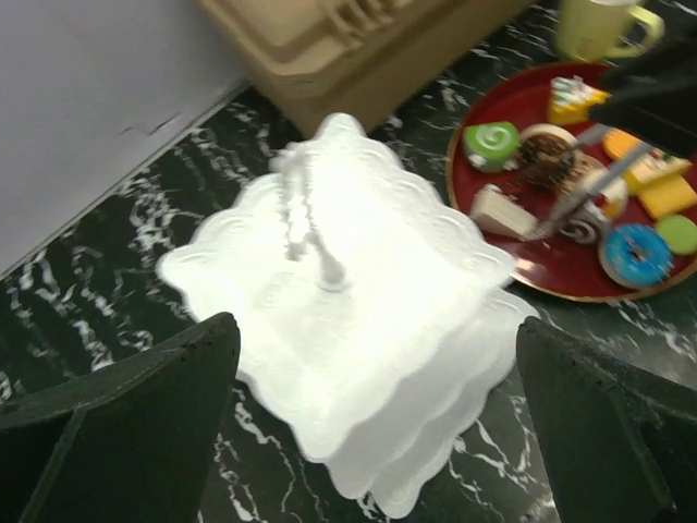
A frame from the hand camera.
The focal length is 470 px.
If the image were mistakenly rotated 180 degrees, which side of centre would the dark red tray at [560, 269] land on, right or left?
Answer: left
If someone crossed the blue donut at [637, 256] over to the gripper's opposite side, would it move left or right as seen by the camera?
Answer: left
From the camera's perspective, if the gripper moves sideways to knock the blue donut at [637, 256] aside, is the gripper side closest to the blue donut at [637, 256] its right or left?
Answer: right
